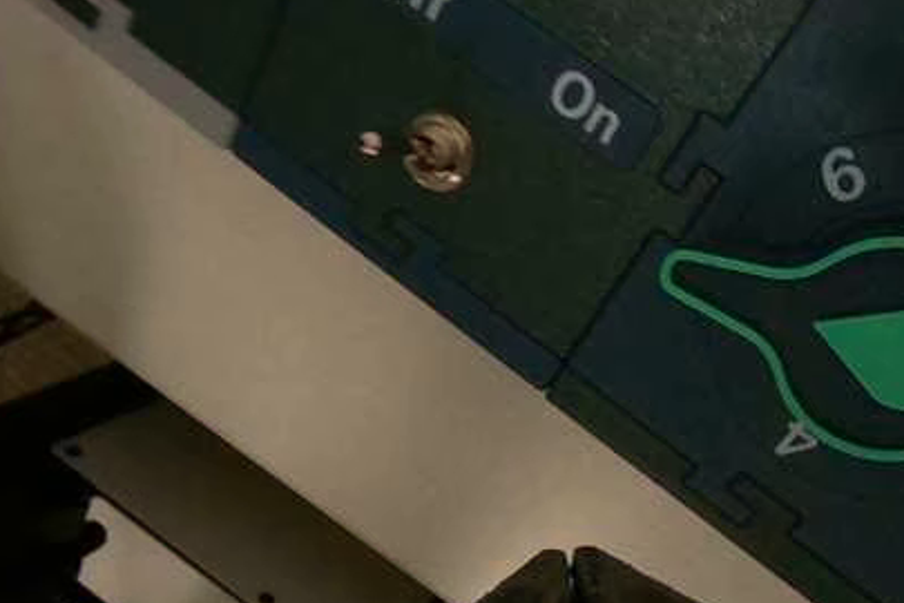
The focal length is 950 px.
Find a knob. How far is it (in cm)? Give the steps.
Pixel: (880, 351)
Edges: (840, 249), (840, 450)
Span in pixels = 450 - 249 = 201 px
Actual span ≈ 3.7 cm
Distance = focal length · actual span / span in pixels = 950 · 3.7 / 201 = 17.5 cm
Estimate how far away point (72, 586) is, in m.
0.44
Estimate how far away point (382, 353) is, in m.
0.34
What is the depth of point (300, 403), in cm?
35.7
